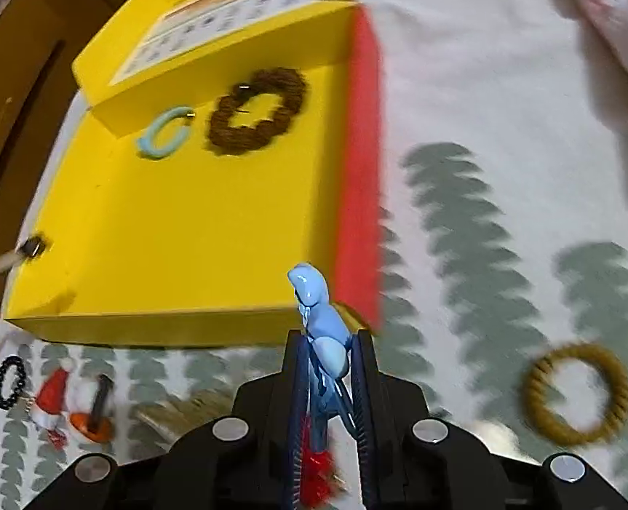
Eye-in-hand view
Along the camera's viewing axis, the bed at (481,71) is 12 inches out.
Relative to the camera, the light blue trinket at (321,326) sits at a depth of 5 inches.
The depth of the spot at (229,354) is 11 inches.
